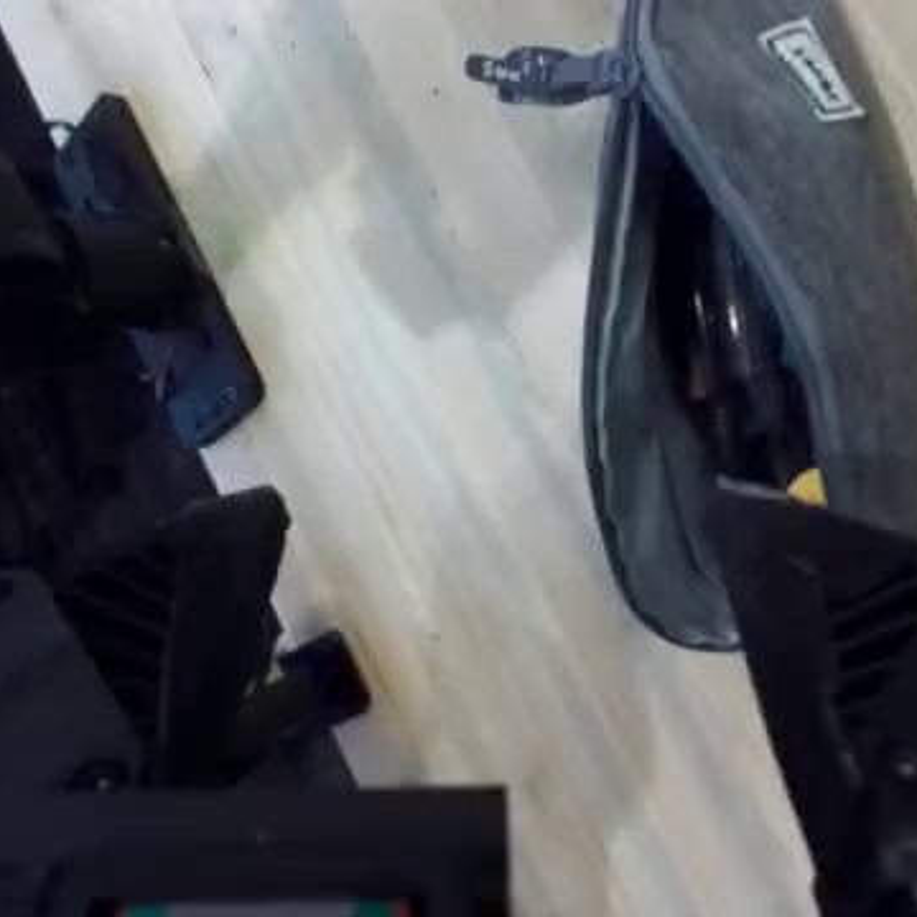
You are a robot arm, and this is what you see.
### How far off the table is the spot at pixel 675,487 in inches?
2.2in

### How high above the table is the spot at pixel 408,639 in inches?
0.0in

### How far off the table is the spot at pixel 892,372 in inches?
2.6in

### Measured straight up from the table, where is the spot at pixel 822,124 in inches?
2.0in

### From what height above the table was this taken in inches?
13.9in

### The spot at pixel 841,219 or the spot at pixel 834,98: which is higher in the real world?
The spot at pixel 841,219

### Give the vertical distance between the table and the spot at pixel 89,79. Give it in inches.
0.0in

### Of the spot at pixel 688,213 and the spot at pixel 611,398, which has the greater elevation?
The spot at pixel 611,398

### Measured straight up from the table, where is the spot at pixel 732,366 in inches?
1.3in

